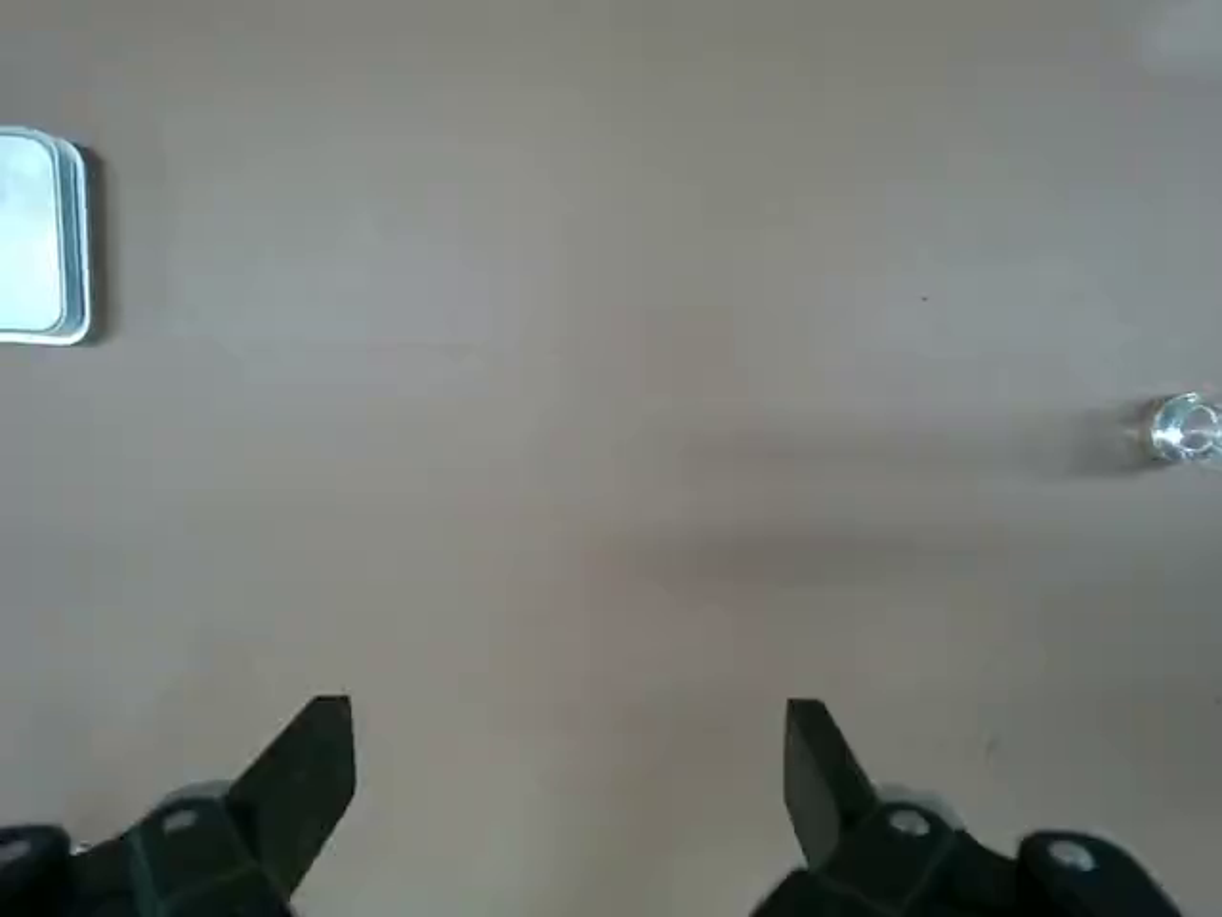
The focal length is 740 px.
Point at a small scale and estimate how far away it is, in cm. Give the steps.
Position in the image: (39, 262)
Opposite edges: (47, 134), (47, 344)
Apparent size = 344 - 134 = 210 px
True size: about 15.3 cm
Distance = focal length * true size / apparent size = 740 * 15.3 / 210 = 53.9 cm
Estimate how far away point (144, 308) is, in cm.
57.3
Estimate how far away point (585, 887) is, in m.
0.659
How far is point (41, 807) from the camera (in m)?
0.624
